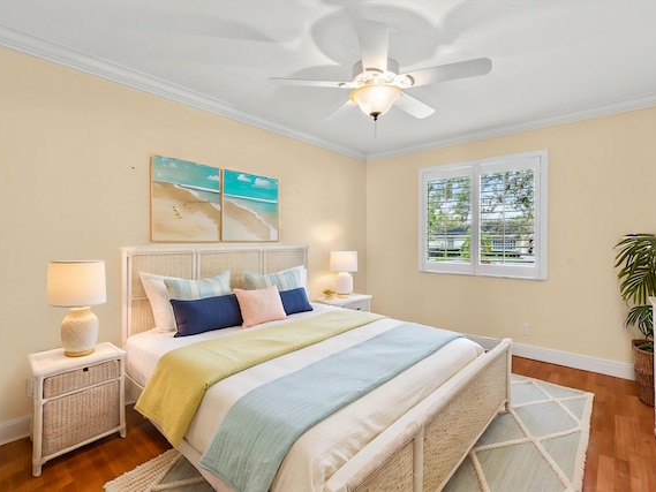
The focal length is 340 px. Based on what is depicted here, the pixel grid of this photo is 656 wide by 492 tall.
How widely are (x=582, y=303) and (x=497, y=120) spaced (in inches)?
82.2

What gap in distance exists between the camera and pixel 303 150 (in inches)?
165

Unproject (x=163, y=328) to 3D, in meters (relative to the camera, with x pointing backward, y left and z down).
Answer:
(-2.71, 1.29, 0.65)

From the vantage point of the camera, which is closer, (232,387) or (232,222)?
(232,387)

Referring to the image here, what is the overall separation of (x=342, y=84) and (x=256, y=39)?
0.70 metres

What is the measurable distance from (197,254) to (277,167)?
4.46 ft

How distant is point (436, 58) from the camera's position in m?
2.37

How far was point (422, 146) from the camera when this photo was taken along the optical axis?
4.49m

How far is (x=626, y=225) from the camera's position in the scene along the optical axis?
310 centimetres

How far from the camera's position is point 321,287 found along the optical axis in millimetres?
4427

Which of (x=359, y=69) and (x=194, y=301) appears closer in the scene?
(x=359, y=69)

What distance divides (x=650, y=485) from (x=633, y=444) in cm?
42

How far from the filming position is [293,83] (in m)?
2.09

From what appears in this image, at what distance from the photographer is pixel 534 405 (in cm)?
267

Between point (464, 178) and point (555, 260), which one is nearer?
point (555, 260)

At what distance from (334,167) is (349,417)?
12.0 ft

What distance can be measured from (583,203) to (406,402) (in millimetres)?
2988

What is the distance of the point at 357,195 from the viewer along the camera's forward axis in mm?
4992

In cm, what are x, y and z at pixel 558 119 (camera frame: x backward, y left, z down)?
(-343, -238, -131)

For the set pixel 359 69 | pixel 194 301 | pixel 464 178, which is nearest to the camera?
pixel 359 69

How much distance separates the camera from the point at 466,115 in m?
3.47

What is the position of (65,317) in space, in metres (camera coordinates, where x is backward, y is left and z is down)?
(-2.45, 1.84, 0.50)

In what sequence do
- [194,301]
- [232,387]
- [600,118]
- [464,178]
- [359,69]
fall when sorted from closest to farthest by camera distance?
[232,387] → [359,69] → [194,301] → [600,118] → [464,178]
